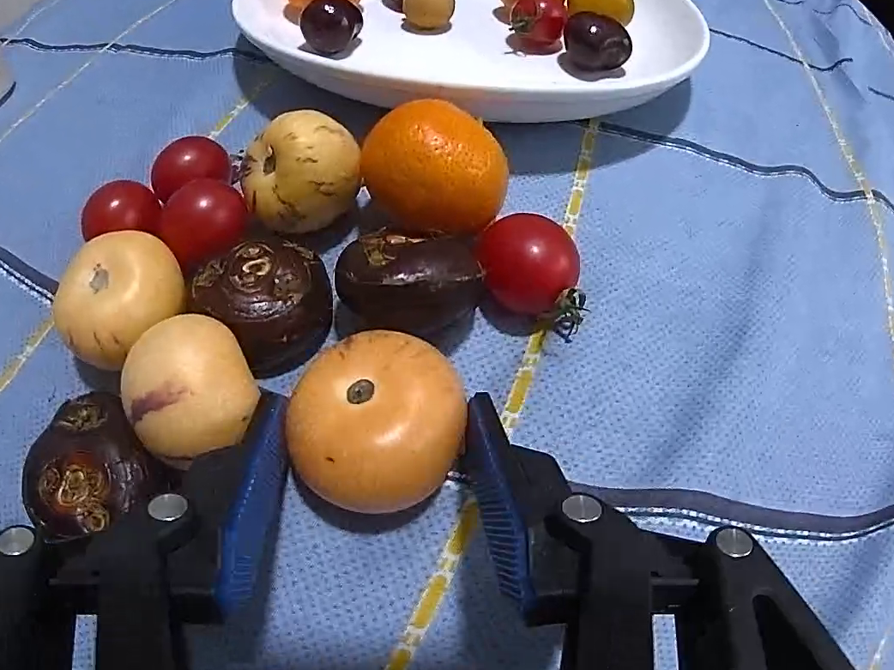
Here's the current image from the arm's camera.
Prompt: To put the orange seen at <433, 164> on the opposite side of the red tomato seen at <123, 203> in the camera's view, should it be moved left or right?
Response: left

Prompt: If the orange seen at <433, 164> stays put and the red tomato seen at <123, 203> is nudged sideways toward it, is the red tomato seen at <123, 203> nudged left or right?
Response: right

